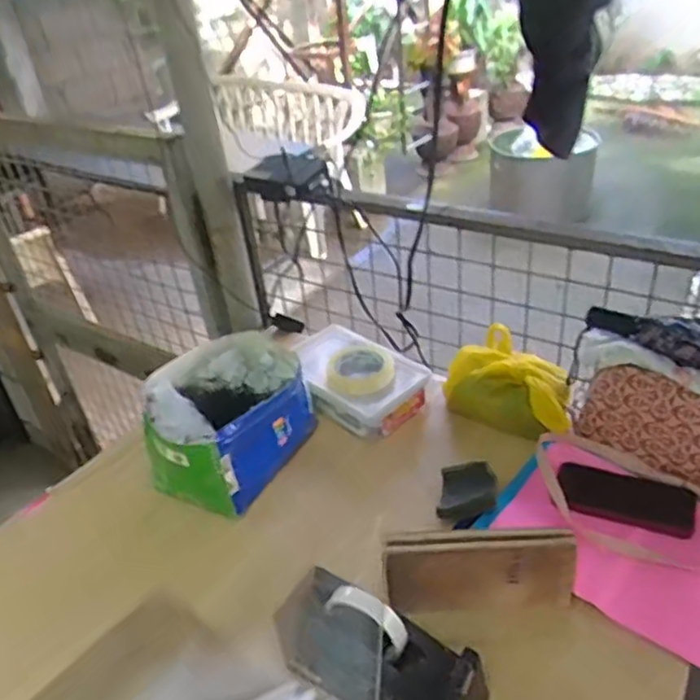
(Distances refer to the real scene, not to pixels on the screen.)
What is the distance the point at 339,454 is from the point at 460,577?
0.350 metres

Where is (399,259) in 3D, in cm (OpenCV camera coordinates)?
(8.4, -15.4, 108.0)

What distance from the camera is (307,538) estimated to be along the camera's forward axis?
0.790m

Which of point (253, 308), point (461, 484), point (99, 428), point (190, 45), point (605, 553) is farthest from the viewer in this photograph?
point (99, 428)

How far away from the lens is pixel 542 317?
38.95 inches

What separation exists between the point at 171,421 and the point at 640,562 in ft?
2.116

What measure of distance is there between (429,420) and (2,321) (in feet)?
5.774

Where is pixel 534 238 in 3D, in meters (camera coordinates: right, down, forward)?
(0.265, -0.160, 0.913)

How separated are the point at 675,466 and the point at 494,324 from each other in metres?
0.338

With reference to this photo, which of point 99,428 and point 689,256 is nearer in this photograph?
point 689,256

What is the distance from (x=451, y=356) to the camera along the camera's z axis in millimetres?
1125

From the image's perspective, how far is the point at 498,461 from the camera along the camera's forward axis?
3.253 ft

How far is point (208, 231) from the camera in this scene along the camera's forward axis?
1.212 metres

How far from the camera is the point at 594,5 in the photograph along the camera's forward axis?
120.7 centimetres

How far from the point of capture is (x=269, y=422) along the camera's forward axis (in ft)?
2.918

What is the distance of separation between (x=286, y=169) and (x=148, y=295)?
60.1cm

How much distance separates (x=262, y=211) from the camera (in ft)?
3.818

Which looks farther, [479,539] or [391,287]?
[391,287]

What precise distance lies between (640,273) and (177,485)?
70.8cm

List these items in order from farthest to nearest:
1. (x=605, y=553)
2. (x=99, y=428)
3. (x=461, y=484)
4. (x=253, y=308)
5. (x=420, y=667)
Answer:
1. (x=99, y=428)
2. (x=253, y=308)
3. (x=461, y=484)
4. (x=605, y=553)
5. (x=420, y=667)

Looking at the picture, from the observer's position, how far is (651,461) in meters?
0.889

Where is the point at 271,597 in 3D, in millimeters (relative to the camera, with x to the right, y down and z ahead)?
(-90, 283, 724)

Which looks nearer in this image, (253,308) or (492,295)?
(492,295)
